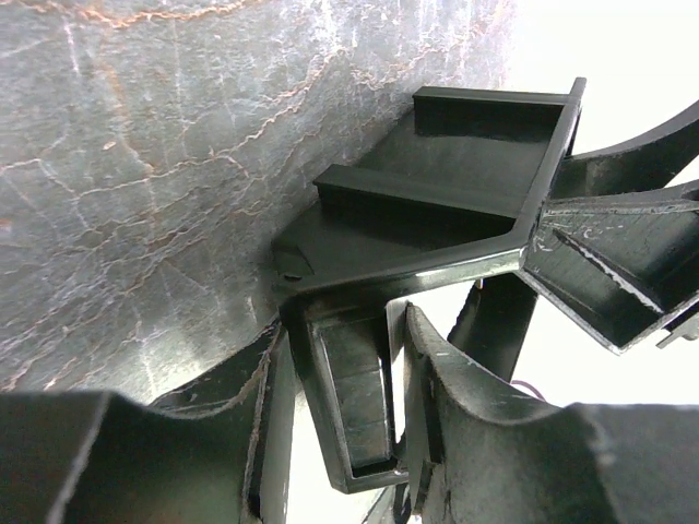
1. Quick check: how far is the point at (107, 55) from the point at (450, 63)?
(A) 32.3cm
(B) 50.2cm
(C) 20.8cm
(C) 20.8cm
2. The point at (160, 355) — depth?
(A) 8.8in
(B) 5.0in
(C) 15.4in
(B) 5.0in
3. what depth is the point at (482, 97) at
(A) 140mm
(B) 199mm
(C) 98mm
(B) 199mm
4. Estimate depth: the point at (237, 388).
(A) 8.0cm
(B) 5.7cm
(A) 8.0cm
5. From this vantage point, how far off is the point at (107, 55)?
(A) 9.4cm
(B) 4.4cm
(A) 9.4cm
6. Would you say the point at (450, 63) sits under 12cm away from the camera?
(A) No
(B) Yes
(A) No
